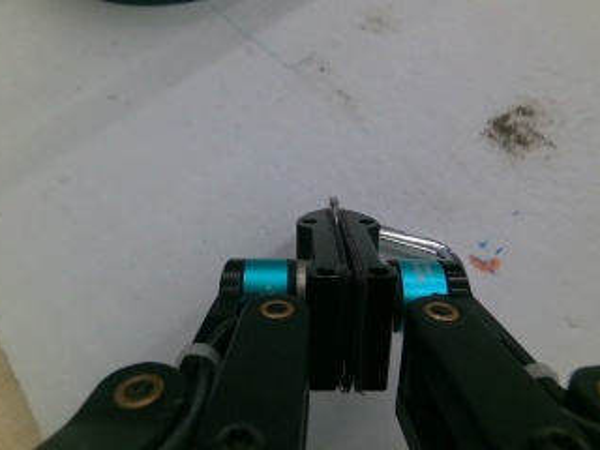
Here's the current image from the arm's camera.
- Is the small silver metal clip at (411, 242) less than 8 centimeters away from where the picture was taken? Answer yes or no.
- No.
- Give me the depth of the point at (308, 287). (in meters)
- About 0.08 meters.
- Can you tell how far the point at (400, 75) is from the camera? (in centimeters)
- About 16 centimeters.
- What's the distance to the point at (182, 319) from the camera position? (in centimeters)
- About 13 centimeters.
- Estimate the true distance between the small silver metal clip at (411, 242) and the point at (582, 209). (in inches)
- About 2 inches.
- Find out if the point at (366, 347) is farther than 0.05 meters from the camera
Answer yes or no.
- Yes.
